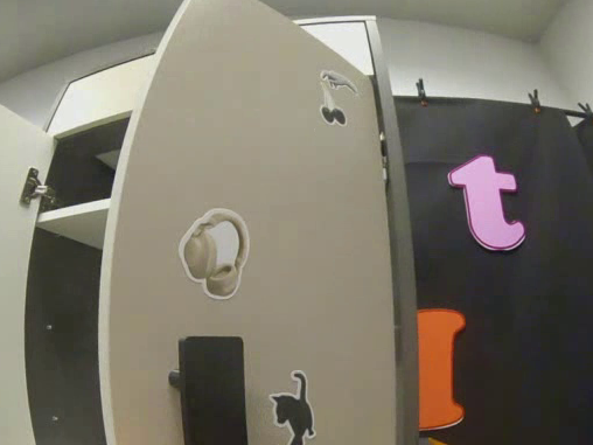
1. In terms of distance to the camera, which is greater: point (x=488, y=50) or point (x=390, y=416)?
point (x=488, y=50)
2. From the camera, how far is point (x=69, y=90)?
0.558 m
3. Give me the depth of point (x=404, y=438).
0.273 m
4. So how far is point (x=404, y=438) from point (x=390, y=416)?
0.030 m
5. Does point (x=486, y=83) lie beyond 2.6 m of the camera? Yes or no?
no
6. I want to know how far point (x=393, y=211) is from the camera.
0.360 m
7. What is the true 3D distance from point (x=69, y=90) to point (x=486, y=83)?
1.722 m
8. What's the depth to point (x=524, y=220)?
0.847 m
